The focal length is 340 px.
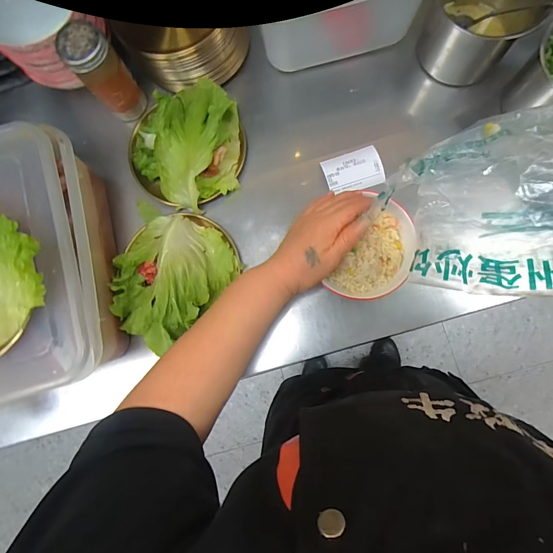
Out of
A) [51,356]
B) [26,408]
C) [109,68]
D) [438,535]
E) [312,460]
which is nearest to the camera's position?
[438,535]

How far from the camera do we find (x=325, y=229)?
34.8 centimetres

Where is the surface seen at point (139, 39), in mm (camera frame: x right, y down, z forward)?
(-186, -321, 456)

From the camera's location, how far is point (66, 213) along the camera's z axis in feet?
1.236

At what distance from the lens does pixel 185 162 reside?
43.5 cm

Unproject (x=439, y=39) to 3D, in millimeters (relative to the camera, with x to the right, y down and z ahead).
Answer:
(220, -319, 453)

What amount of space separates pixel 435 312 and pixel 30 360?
0.482 metres

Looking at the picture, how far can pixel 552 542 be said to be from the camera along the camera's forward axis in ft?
0.460

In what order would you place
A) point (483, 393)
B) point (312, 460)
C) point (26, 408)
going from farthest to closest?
1. point (483, 393)
2. point (26, 408)
3. point (312, 460)

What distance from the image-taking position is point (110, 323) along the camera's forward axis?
405 mm

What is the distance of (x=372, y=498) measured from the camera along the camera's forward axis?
0.167 metres

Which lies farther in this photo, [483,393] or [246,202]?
[483,393]

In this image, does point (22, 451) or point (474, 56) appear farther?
point (22, 451)

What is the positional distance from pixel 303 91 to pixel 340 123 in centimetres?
8.4

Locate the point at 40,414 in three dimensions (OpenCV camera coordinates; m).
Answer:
(-0.333, 0.196, 0.475)

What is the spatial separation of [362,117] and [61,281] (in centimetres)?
51.7

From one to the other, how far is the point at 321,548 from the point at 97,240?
0.399 metres

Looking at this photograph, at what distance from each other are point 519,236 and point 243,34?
447 millimetres

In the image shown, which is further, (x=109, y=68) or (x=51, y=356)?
(x=109, y=68)

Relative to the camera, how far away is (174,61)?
48.6 centimetres

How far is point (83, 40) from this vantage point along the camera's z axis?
0.384 m

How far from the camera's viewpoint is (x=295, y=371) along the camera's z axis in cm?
123.2

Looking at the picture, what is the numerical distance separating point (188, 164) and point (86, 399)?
38.7cm
